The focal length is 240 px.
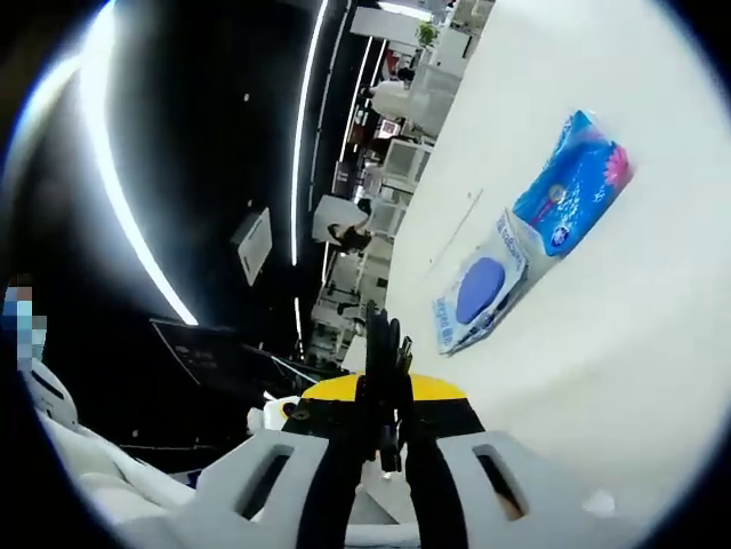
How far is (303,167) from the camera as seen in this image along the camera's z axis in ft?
15.469

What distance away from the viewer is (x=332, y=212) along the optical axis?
4.967m

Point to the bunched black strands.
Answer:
(385, 366)

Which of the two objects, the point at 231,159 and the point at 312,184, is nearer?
the point at 231,159

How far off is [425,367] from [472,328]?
0.184 metres

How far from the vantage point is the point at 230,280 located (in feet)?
10.965

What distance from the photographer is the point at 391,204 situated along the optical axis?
10.402 feet

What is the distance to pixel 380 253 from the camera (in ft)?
13.401

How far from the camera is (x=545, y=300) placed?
0.192 metres

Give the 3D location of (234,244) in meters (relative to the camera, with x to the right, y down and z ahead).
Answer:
(-2.032, -0.320, 2.973)

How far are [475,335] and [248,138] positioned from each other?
3.555 metres

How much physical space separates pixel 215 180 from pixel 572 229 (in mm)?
3271

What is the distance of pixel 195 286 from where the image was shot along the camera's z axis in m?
2.539

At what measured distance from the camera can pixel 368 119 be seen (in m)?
3.034

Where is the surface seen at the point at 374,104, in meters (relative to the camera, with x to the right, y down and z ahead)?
(-0.048, -1.874, 2.335)

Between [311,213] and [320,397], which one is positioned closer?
[320,397]

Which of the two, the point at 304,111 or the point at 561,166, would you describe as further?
the point at 304,111

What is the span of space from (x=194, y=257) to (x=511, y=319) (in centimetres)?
329.5
